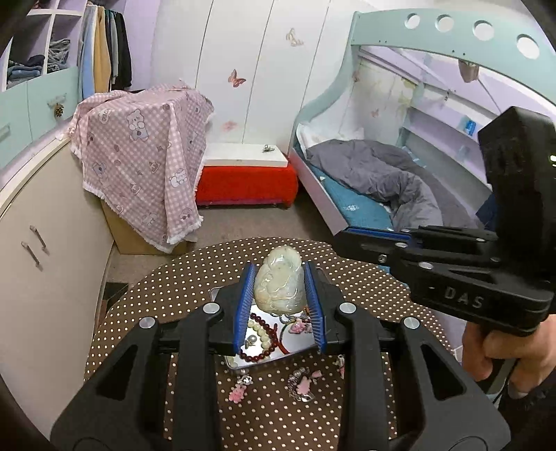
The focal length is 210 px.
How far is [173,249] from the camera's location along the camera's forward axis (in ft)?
3.56

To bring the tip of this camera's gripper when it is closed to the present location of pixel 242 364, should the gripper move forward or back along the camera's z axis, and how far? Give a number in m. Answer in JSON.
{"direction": "forward", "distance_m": 0.074}

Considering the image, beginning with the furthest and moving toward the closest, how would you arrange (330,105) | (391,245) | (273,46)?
(330,105)
(273,46)
(391,245)

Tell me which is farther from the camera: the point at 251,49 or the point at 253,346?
the point at 251,49

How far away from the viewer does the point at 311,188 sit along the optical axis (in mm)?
1333

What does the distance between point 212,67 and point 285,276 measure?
58.45 inches

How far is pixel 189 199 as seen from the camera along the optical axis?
0.84 meters

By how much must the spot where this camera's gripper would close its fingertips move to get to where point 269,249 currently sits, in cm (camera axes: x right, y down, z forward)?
(-1.6, 2.4, 22.8)

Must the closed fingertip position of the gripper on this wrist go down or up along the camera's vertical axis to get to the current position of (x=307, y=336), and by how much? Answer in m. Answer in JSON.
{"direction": "down", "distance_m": 0.125}

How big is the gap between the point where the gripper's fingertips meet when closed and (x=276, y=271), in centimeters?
1.0

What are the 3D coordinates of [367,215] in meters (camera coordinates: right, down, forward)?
(0.443, 0.005, 1.013)

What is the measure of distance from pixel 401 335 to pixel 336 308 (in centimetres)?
3.0

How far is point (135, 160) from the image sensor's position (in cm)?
70.4

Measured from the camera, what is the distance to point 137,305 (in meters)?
0.23

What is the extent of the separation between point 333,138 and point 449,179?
1.06 meters

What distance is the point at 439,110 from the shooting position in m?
1.33

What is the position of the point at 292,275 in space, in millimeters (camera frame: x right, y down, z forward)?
(8, 35, 120)

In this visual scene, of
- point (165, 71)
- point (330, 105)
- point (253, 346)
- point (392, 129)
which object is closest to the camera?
point (253, 346)

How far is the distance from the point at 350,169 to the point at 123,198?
1.22 m

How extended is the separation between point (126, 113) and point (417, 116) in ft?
7.29

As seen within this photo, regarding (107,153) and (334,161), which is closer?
(107,153)

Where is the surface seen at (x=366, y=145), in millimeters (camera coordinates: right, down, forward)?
(638, -512, 1430)

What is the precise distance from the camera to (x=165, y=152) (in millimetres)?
722

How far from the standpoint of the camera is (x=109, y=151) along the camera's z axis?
0.65m

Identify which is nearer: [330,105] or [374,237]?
[374,237]

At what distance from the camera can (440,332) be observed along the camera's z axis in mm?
264

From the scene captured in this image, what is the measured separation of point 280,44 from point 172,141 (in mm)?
1063
